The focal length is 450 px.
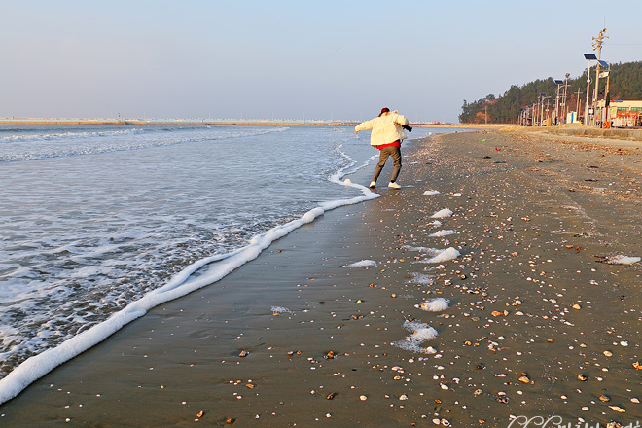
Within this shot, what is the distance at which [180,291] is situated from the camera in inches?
181

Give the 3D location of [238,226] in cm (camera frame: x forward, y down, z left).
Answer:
(777, 21, 140)

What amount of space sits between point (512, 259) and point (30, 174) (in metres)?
15.9

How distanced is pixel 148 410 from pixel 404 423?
1.45 metres

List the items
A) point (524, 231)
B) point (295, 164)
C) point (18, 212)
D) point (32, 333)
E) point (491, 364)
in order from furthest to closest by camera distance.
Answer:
point (295, 164), point (18, 212), point (524, 231), point (32, 333), point (491, 364)

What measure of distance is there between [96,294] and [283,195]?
710cm

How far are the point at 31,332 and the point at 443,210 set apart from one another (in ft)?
21.3

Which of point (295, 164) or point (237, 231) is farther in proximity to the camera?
point (295, 164)

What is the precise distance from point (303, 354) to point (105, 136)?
2177 inches

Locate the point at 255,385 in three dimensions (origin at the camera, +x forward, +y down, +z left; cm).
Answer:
(283, 106, 40)

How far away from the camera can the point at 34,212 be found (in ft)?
28.5

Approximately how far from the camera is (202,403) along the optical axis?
267 centimetres

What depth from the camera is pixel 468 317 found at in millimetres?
3691

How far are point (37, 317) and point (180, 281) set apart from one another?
1.31m

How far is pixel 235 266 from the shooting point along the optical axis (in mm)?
5487

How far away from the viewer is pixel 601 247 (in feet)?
18.2

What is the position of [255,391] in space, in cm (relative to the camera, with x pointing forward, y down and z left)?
(276, 107, 39)

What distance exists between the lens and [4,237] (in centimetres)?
671

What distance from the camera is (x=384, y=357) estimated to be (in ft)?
10.2

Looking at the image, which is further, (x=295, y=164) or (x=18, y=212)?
(x=295, y=164)

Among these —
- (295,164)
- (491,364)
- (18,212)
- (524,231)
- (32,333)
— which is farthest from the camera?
(295,164)

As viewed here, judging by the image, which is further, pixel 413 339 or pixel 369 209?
pixel 369 209

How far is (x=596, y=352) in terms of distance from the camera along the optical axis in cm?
303
